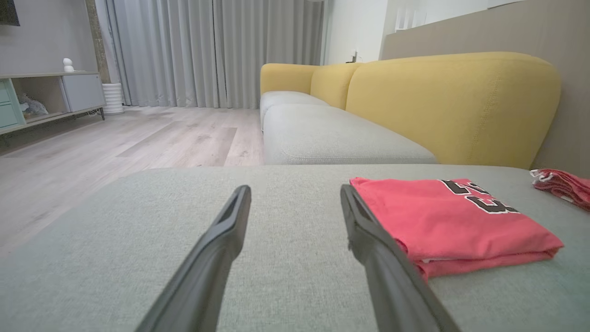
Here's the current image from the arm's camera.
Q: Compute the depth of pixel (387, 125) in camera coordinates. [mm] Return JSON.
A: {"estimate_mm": 1126}
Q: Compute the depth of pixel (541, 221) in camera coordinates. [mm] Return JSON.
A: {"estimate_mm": 319}
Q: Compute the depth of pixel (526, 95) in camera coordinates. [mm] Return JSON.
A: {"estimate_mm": 630}
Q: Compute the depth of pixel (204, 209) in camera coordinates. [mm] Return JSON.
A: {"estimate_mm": 309}
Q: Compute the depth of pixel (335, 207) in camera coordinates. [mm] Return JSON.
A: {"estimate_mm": 328}
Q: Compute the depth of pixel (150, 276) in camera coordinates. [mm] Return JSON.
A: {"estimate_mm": 205}
